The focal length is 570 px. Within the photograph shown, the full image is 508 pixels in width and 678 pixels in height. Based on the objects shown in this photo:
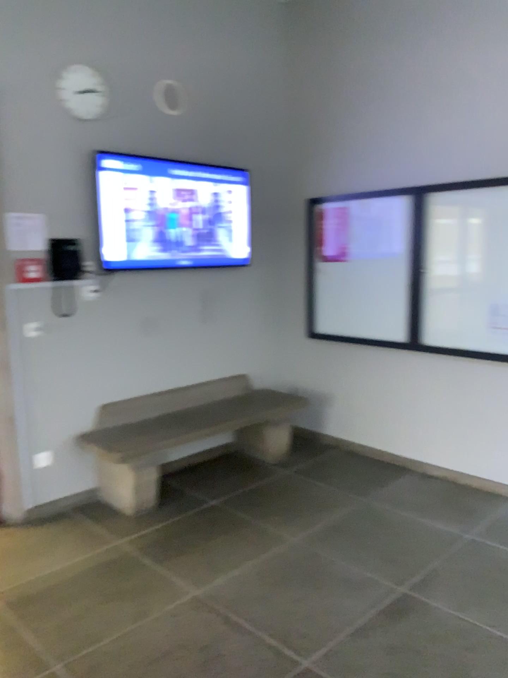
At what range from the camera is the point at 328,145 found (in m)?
4.44

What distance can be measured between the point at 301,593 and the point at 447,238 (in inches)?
94.8

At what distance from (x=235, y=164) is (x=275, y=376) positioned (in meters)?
1.77

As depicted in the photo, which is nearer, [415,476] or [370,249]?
[415,476]

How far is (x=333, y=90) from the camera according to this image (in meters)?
4.34

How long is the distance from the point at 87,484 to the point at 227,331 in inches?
60.0

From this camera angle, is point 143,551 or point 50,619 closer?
point 50,619

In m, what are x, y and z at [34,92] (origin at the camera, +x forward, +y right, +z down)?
(3.23, -1.24, -1.35)

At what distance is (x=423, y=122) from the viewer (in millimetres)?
3824

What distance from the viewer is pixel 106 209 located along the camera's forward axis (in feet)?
11.7

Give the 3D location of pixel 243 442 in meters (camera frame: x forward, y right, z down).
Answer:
(4.38, -0.07, 0.85)

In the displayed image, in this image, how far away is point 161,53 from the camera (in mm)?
3793

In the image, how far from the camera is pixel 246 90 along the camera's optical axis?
4.34m

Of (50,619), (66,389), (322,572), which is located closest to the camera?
(50,619)

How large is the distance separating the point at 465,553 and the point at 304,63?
3.69 metres

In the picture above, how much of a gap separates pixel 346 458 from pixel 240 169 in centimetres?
234

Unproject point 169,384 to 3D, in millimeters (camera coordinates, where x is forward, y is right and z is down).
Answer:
(4109, -602, 378)

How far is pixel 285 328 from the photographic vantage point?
16.0ft

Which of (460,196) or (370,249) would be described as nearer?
(460,196)

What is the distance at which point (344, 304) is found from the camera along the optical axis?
4496mm

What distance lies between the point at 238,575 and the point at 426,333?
211cm

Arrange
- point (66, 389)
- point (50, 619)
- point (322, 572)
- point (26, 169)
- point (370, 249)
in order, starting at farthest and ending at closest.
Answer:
point (370, 249), point (66, 389), point (26, 169), point (322, 572), point (50, 619)

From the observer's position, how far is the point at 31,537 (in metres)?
3.17
